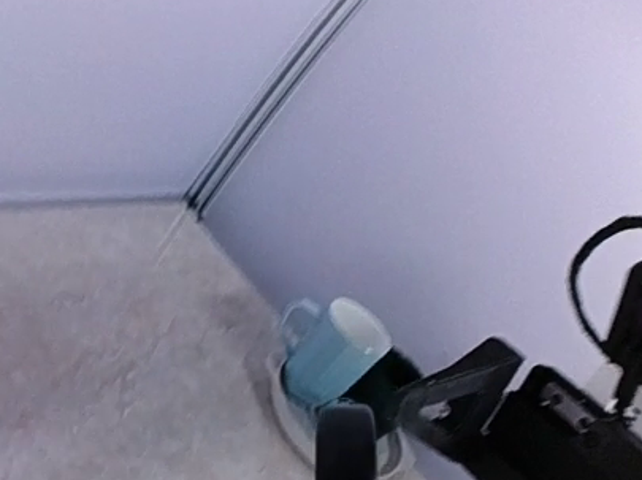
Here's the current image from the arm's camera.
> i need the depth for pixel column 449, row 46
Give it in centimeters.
It's about 70.7 cm away.
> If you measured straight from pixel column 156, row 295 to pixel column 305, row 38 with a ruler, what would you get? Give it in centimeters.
They're about 41.9 cm apart.
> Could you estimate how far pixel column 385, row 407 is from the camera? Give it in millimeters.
604 mm.
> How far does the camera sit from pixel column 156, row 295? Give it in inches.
The camera is 24.4 in from pixel column 156, row 295.
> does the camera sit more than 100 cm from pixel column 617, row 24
Nope
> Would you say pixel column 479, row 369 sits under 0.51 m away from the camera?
Yep
